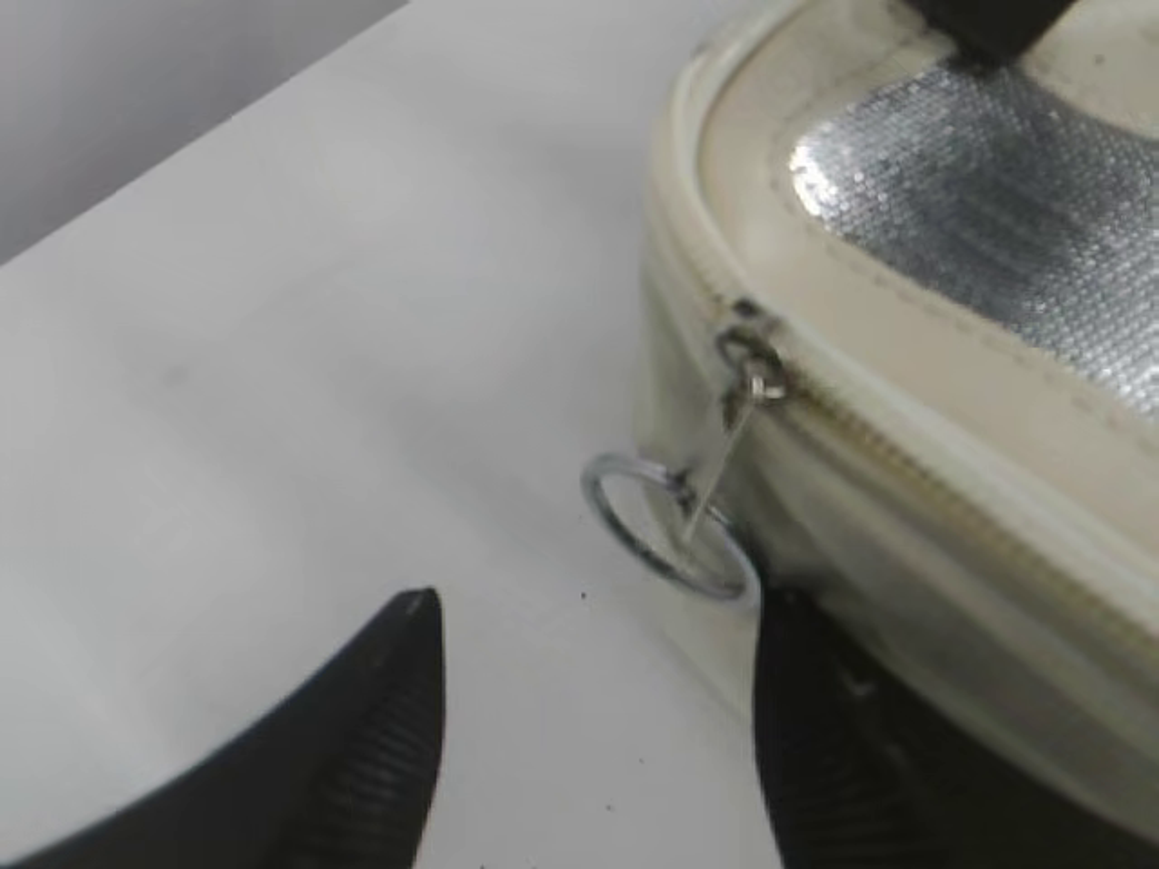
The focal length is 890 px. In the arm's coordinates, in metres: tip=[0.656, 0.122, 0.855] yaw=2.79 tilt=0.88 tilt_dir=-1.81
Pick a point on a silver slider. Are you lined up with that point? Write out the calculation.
Silver slider: at (747, 362)
Spot straight below the gripper: (648, 762)
Gap right in the image: about 0.021 m
Gap up in the image: about 0.022 m
Image right, in the arm's axes = (cos(yaw), sin(yaw)) = (cos(2.79), sin(2.79)) = (-0.939, 0.344)
Image up, in the arm's axes = (-sin(yaw), cos(yaw)) = (-0.344, -0.939)
Move = gap right * image right + gap up * image up = 0.021 * (-0.939, 0.344) + 0.022 * (-0.344, -0.939) = (-0.027, -0.013) m
New position = tip + move = (0.656, 0.122) + (-0.027, -0.013) = (0.629, 0.109) m
Distance to move = sqrt((-0.027)^2 + (-0.013)^2) = 0.030 m
Lined up (within 0.02 m)? 0.030 >= 0.02, so no
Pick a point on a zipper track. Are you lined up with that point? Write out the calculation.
Zipper track: at (922, 484)
Spot straight below the gripper: (648, 762)
Gap right in the image: about 0.036 m
Gap up in the image: about 0.008 m
Image right, in the arm's axes = (cos(yaw), sin(yaw)) = (cos(2.79), sin(2.79)) = (-0.939, 0.344)
Image up, in the arm's axes = (-sin(yaw), cos(yaw)) = (-0.344, -0.939)
Move = gap right * image right + gap up * image up = 0.036 * (-0.939, 0.344) + 0.008 * (-0.344, -0.939) = (-0.037, 0.005) m
New position = tip + move = (0.656, 0.122) + (-0.037, 0.005) = (0.619, 0.127) m
Distance to move = sqrt((-0.037)^2 + 0.005^2) = 0.037 m
Lined up (within 0.02 m)? 0.037 >= 0.02, so no
